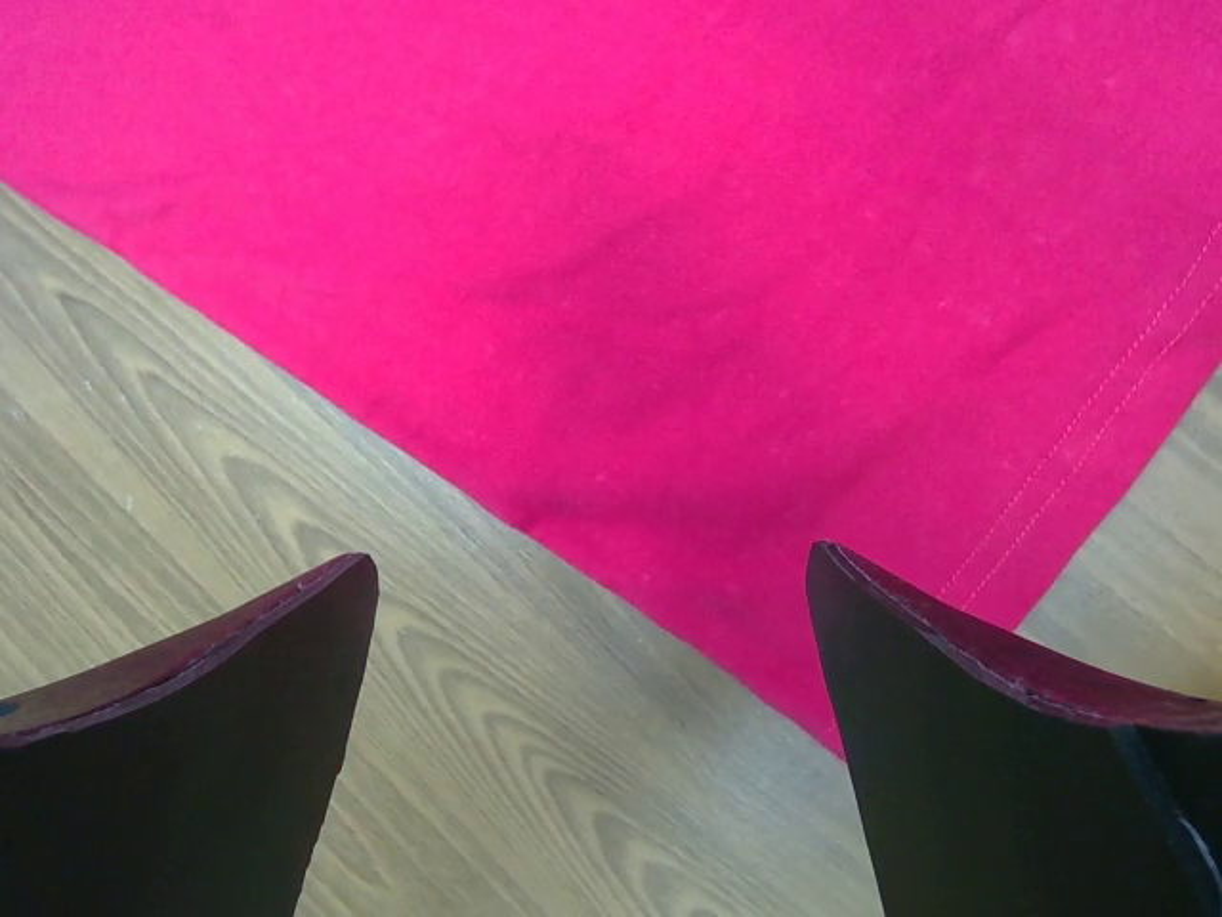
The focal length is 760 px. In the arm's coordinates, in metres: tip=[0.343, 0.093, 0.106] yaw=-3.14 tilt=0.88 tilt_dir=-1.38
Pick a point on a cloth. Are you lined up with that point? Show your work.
Cloth: at (722, 285)
Spot straight below the gripper: (657, 525)
Gap right in the picture ≈ 0.021 m
Gap up in the picture ≈ 0.069 m
Picture right, in the arm's axes = (cos(yaw), sin(yaw)) = (cos(-3.14), sin(-3.14)) = (-1.000, -0.002)
Picture up, in the arm's axes = (-sin(yaw), cos(yaw)) = (0.002, -1.000)
Move = gap right · picture right + gap up · picture up = 0.021 · (-1.000, -0.002) + 0.069 · (0.002, -1.000) = (-0.021, -0.069) m
New position = tip + move = (0.343, 0.093) + (-0.021, -0.069) = (0.322, 0.024) m
Distance to move = √((-0.021)² + (-0.069)²) = 0.072 m
Lined up (within 0.02 m)? 0.072 ≥ 0.02, so no
